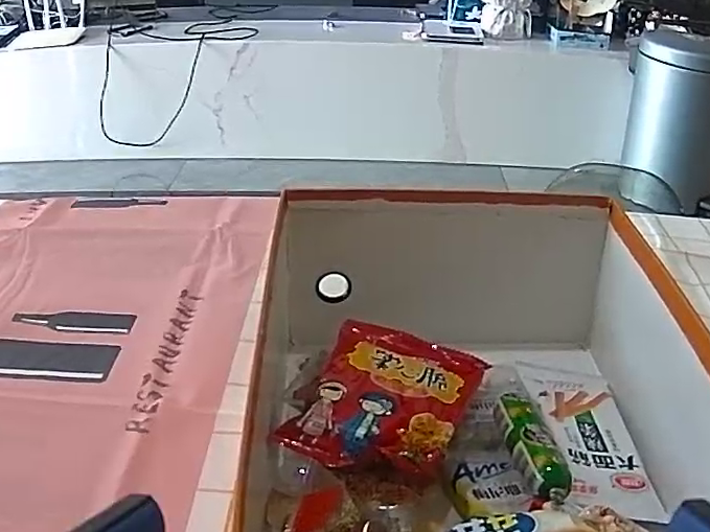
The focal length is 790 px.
Which way the box at (503, 277) moves to reach the red snack bag at (392, 395), left or right in the image: left.
Toward the box at (503, 277), the red snack bag at (392, 395) must move in the image in this vertical direction: up.
